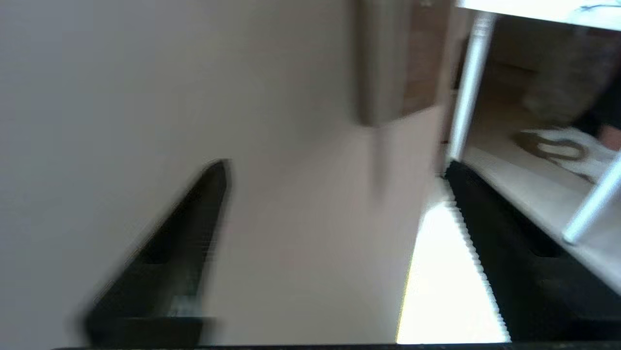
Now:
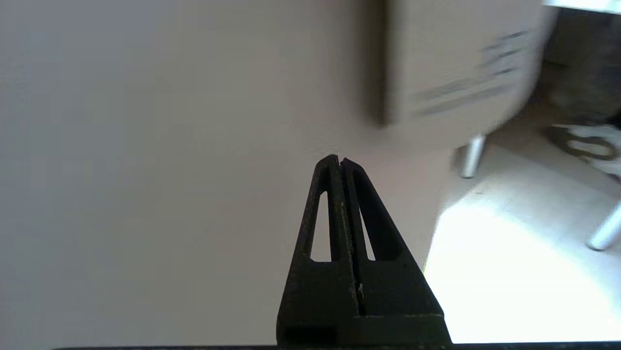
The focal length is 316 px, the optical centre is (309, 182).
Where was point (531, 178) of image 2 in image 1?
[508, 178]
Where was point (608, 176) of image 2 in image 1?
[577, 175]
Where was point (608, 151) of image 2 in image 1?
[576, 152]
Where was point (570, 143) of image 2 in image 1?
[541, 146]
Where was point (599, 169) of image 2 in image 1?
[568, 170]
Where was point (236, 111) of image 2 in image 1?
[247, 113]
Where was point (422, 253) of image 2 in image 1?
[410, 247]
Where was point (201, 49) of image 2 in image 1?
[220, 58]
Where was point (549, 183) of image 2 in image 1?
[524, 182]
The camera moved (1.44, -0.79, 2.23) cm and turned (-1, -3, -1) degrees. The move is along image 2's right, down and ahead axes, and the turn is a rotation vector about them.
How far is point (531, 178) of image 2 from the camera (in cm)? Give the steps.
In image 1: (508, 178)
Lens distortion: small
Without the rotation = (508, 178) rotated by (1, 3, 1) degrees = (532, 176)
Shift in y = 176 − 178 = -2 px, too small to triangulate
Depth by eye ≈ 124.1 cm
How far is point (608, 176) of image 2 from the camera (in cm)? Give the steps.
In image 1: (577, 175)
Lens distortion: too large to triangulate
Depth by eye ≈ 118.7 cm
